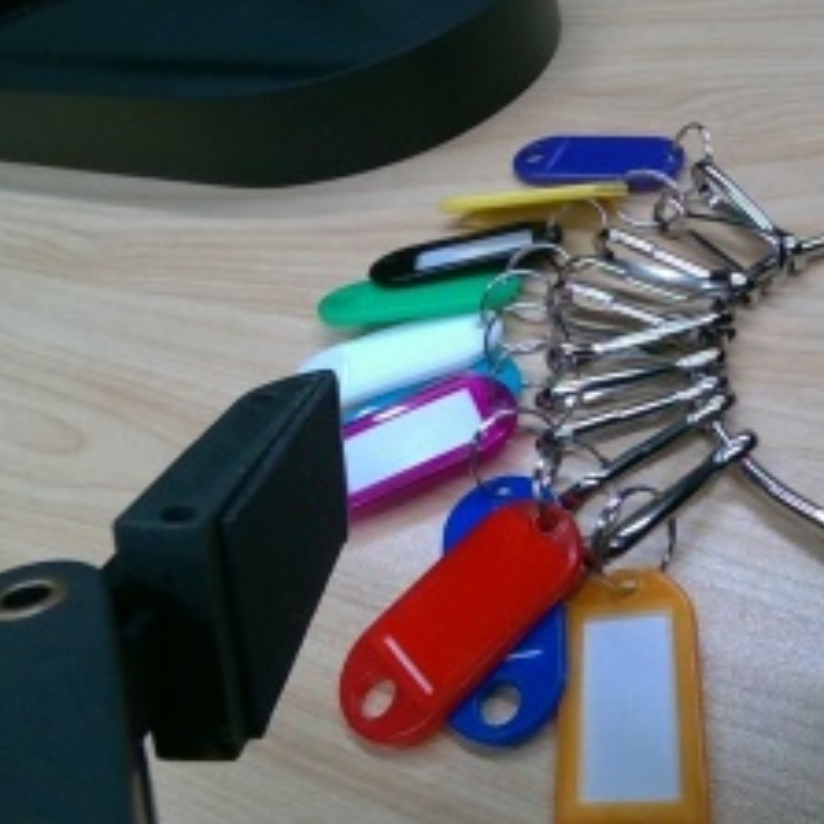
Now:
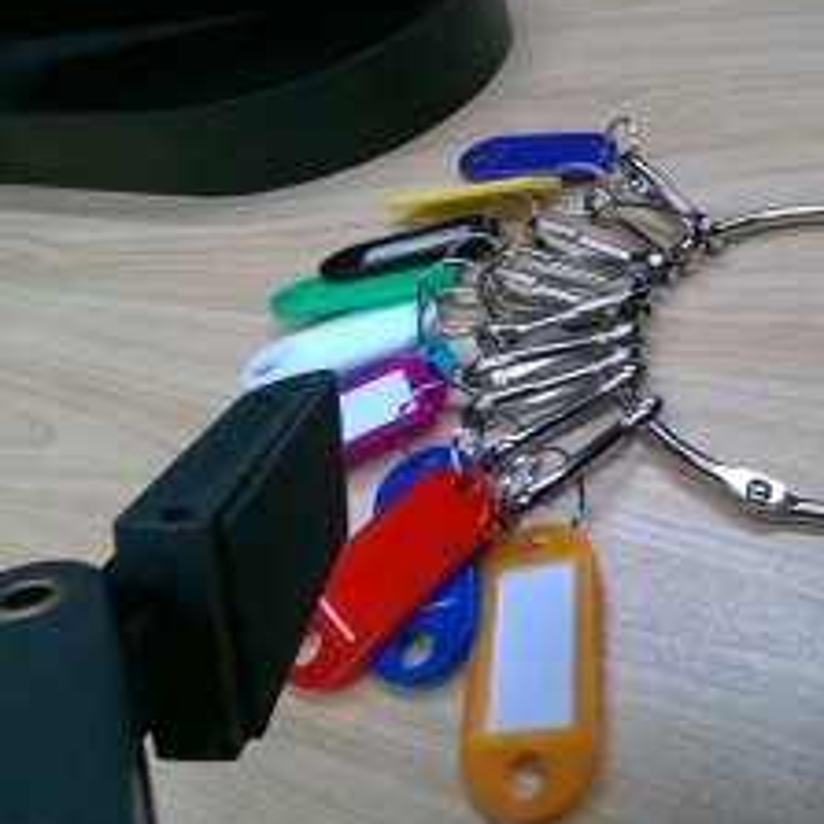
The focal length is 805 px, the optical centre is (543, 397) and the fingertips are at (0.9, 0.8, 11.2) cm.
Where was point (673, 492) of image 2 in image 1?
[768, 536]
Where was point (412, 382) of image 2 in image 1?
[479, 403]
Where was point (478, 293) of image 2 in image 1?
[547, 308]
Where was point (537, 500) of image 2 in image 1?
[630, 545]
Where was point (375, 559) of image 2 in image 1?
[449, 602]
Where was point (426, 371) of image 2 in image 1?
[495, 392]
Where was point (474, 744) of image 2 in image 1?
[569, 814]
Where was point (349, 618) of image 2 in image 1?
[425, 668]
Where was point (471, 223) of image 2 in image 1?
[532, 230]
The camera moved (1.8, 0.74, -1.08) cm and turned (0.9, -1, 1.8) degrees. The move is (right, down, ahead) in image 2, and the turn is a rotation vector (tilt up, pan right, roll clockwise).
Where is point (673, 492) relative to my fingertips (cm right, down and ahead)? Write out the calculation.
In image 1: (768, 536)
Lens distortion: small
With the camera's turn undone = (768, 536) rotated by (-0.9, 1, -1.8) degrees = (788, 542)
Parallax in x = 788 - 673 = 115 px
Pixels from centre = 788 - 543 = 245 px
Depth = (focal length * move right - pixels from centre * move ahead) / parallax = (805 * 1.8 - 245 * (-1.08)) / 115 = (1449 - (-264.6)) / 115 = 1713.6 / 115 = 14.9 cm
Right of the camera = (x - centre x) * depth / focal length = (673 - 543) * 14.9 / 805 = 2.4 cm
Down from the camera = (y - centre y) * depth / focal length = (492 - 397) * 14.9 / 805 = 1.8 cm
From the fingertips = (right, down, depth) - fingertips = (2.4, 1.8, 14.9) - (0.9, 0.8, 11.2) = (1.5, 1.0, 3.7) cm
Would the fingertips close on that exact spot? no
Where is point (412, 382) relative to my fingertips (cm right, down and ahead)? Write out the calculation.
In image 1: (479, 403)
Lens distortion: small
With the camera's turn undone = (479, 403) rotated by (-0.9, 1, -1.8) degrees = (494, 417)
Parallax in x = 494 - 412 = 82 px
Pixels from centre = 494 - 543 = -49 px
Depth = (focal length * move right - pixels from centre * move ahead) / parallax = (805 * 1.8 - (-49) * (-1.08)) / 82 = (1449 - 52.92) / 82 = 1396.08 / 82 = 17.0 cm
Right of the camera = (x - centre x) * depth / focal length = (412 - 543) * 17.0 / 805 = -2.8 cm
Down from the camera = (y - centre y) * depth / focal length = (382 - 397) * 17.0 / 805 = -0.3 cm
From the fingertips = (right, down, depth) - fingertips = (-2.8, -0.3, 17.0) - (0.9, 0.8, 11.2) = (-3.7, -1.1, 5.8) cm
Would the fingertips close on that exact spot? no
